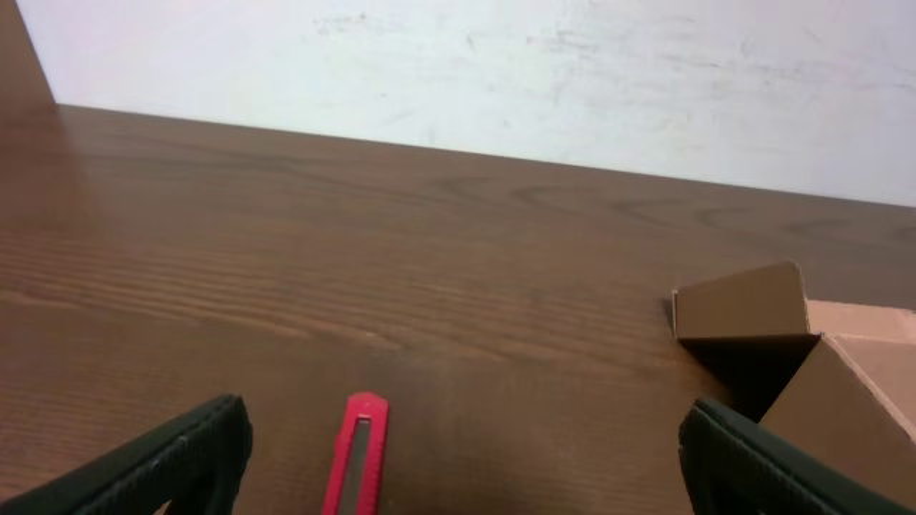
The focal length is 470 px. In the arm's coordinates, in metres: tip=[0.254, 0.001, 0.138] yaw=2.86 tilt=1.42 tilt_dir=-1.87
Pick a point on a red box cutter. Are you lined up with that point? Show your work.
Red box cutter: at (358, 478)
Where the gripper would land if it went straight down: below the image
Error right in the image ≈ -0.036 m
Error up in the image ≈ 0.071 m
Image right, in the arm's axes = (cos(yaw), sin(yaw)) = (cos(2.86), sin(2.86)) = (-0.961, 0.278)
Image up, in the arm's axes = (-sin(yaw), cos(yaw)) = (-0.278, -0.961)
Move = error right × image right + error up × image up = -0.036 × (-0.961, 0.278) + 0.071 × (-0.278, -0.961) = (0.015, -0.078) m
Goal = tip + move = (0.254, 0.001) + (0.015, -0.078) = (0.269, -0.077) m
Length of the move = √(0.015² + (-0.078)²) = 0.079 m
Lined up (within 0.02 m)? 0.079 ≥ 0.02, so no
